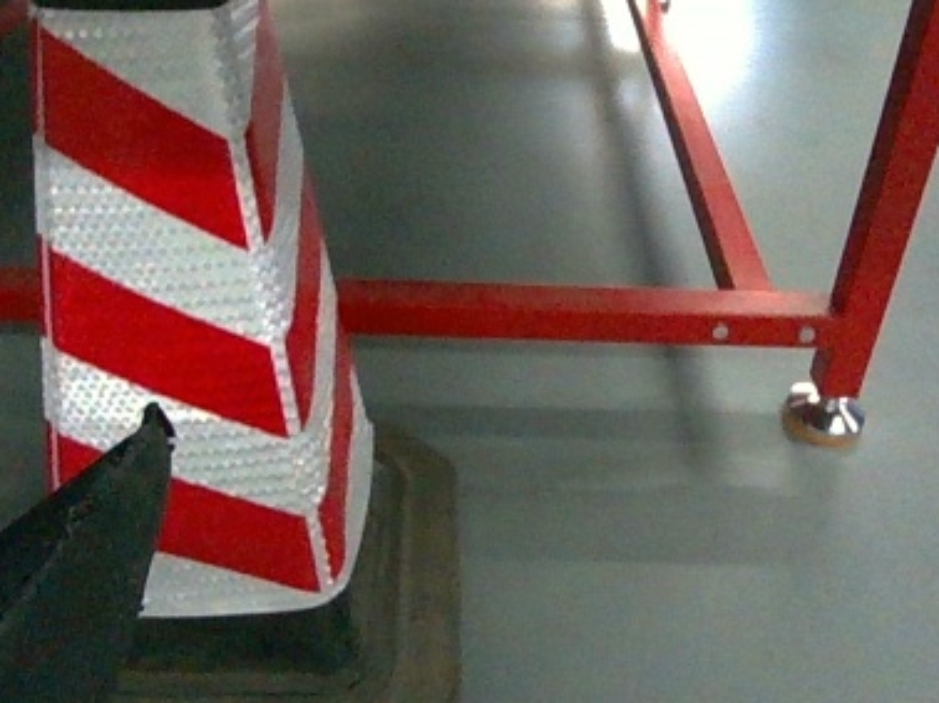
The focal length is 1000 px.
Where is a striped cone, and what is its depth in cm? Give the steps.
Position in the image: (187, 284)
Endpoints: (37, 156), (297, 135)
Apparent size = sqrt((297 - 37)**2 + (156 - 135)**2) = 261 px
Real size ~ 16.1 cm
Depth = focal length * real size / apparent size = 1000 * 16.1 / 261 = 61.7 cm
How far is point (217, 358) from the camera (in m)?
0.590
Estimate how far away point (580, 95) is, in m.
1.691
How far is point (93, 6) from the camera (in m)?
0.506
